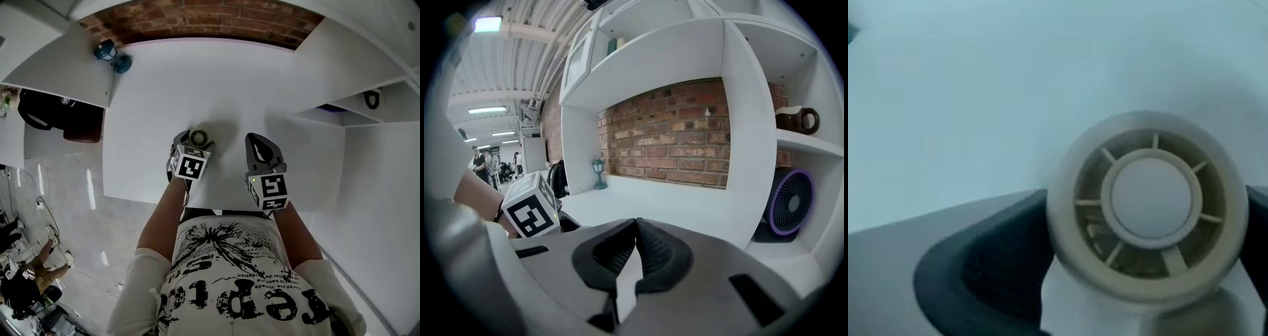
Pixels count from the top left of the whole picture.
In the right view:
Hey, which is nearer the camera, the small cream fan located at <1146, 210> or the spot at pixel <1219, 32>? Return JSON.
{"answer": "small cream fan located at <1146, 210>"}
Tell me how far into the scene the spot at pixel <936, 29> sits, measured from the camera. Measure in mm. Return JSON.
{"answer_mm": 264}
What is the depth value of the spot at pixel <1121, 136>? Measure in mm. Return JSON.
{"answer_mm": 94}
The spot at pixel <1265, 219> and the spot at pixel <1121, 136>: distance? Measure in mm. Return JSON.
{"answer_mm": 68}
